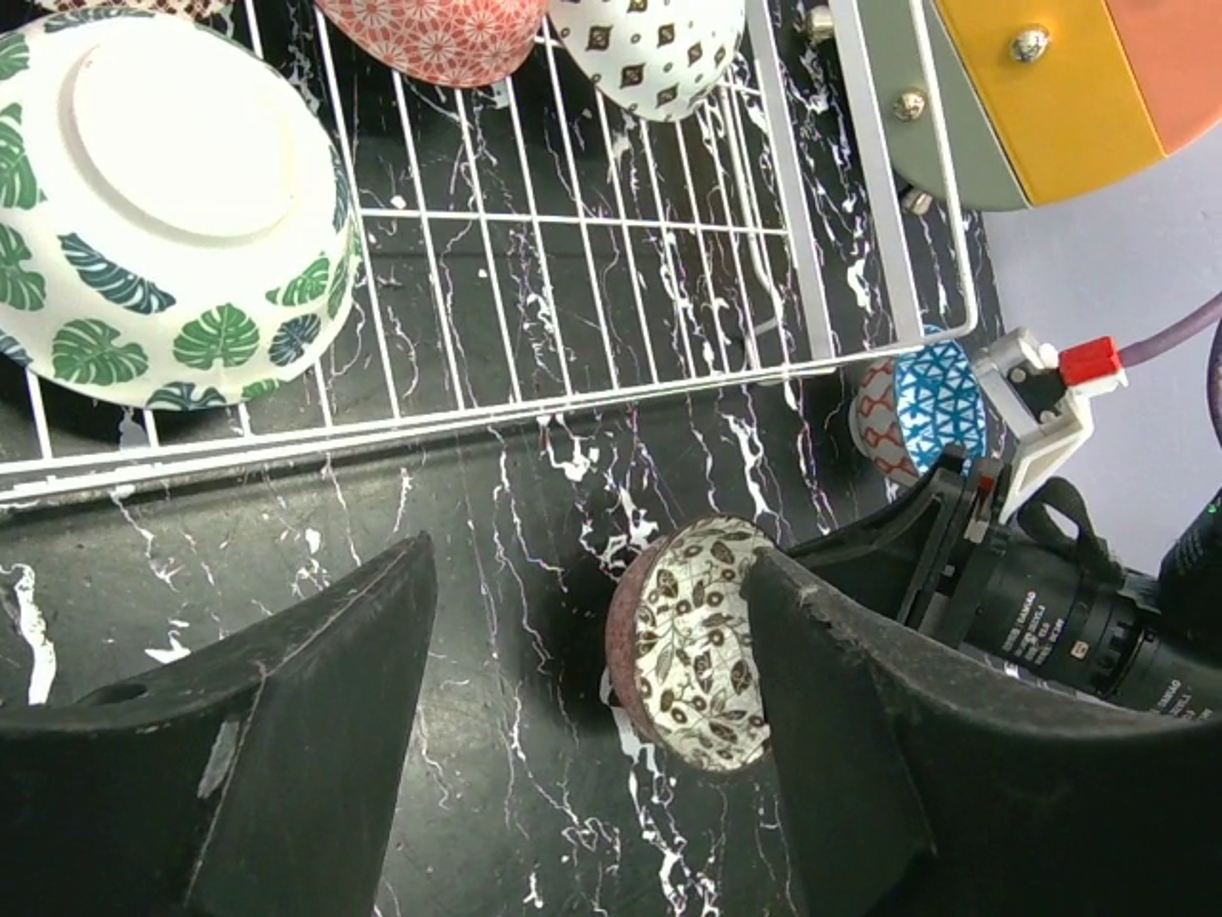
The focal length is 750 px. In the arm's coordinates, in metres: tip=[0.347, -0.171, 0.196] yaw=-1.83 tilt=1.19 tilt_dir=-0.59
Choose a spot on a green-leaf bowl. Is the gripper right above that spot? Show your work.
Green-leaf bowl: pixel (174, 213)
Where the gripper would land: (297, 583)
Offset right in the image ~ -0.069 m
Offset up in the image ~ 0.085 m
Image right, in the arm's axes = (cos(yaw), sin(yaw)) = (cos(-1.83), sin(-1.83)) = (-0.256, -0.967)
Image up, in the arm's axes = (-sin(yaw), cos(yaw)) = (0.967, -0.256)
Move = offset right * image right + offset up * image up = -0.069 * (-0.256, -0.967) + 0.085 * (0.967, -0.256) = (0.100, 0.045) m
New position = tip + move = (0.347, -0.171) + (0.100, 0.045) = (0.447, -0.126) m
Length of the move = sqrt(0.100**2 + 0.045**2) = 0.110 m
Lined up (within 0.02 m)? 0.110 >= 0.02, so no
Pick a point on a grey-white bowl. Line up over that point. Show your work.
Grey-white bowl: pixel (650, 46)
Where the gripper would land: (297, 583)
Offset right in the image ~ 0.107 m
Offset up in the image ~ 0.239 m
Image right, in the arm's axes = (cos(yaw), sin(yaw)) = (cos(-1.83), sin(-1.83)) = (-0.256, -0.967)
Image up, in the arm's axes = (-sin(yaw), cos(yaw)) = (0.967, -0.256)
Move = offset right * image right + offset up * image up = 0.107 * (-0.256, -0.967) + 0.239 * (0.967, -0.256) = (0.204, -0.165) m
New position = tip + move = (0.347, -0.171) + (0.204, -0.165) = (0.551, -0.336) m
Length of the move = sqrt(0.204**2 + (-0.165)**2) = 0.262 m
Already lined up (within 0.02 m)? 0.262 >= 0.02, so no
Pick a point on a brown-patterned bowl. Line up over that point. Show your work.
Brown-patterned bowl: pixel (707, 640)
Where the gripper would land: (297, 583)
Offset right in the image ~ 0.200 m
Offset up in the image ~ -0.024 m
Image right, in the arm's axes = (cos(yaw), sin(yaw)) = (cos(-1.83), sin(-1.83)) = (-0.256, -0.967)
Image up, in the arm's axes = (-sin(yaw), cos(yaw)) = (0.967, -0.256)
Move = offset right * image right + offset up * image up = 0.200 * (-0.256, -0.967) + (-0.024) * (0.967, -0.256) = (-0.074, -0.187) m
New position = tip + move = (0.347, -0.171) + (-0.074, -0.187) = (0.273, -0.358) m
Length of the move = sqrt((-0.074)**2 + (-0.187)**2) = 0.201 m
Already lined up (within 0.02 m)? 0.201 >= 0.02, so no
